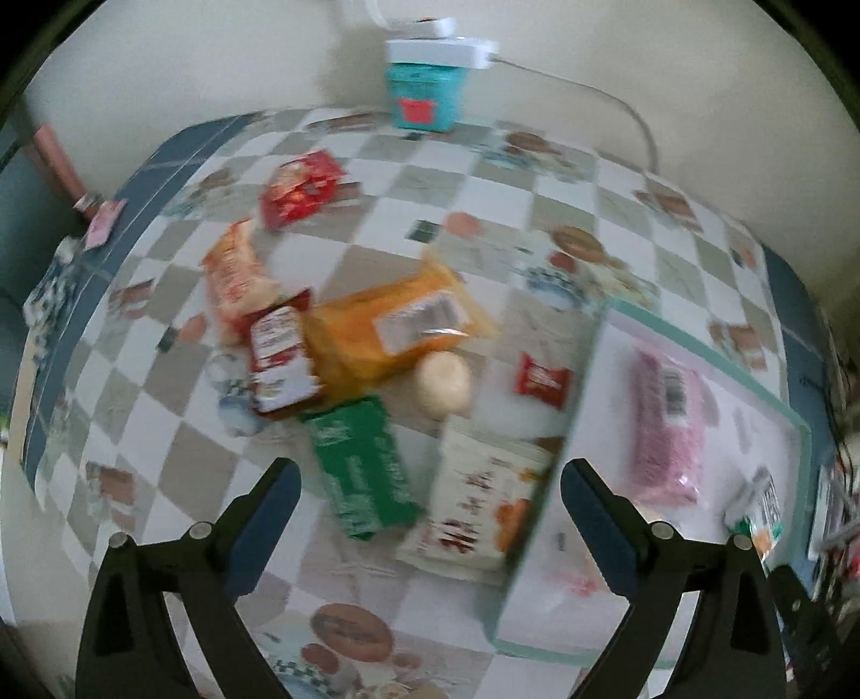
Question: Told to pick the object farther left in the photo, which should the robot choose: the pale round snack @ column 444, row 382 or the red packet @ column 301, row 188?
Answer: the red packet

Question: Would pushing the red packet @ column 301, row 188 away from the pale round snack @ column 444, row 382 send it rightward in this image?
Answer: no

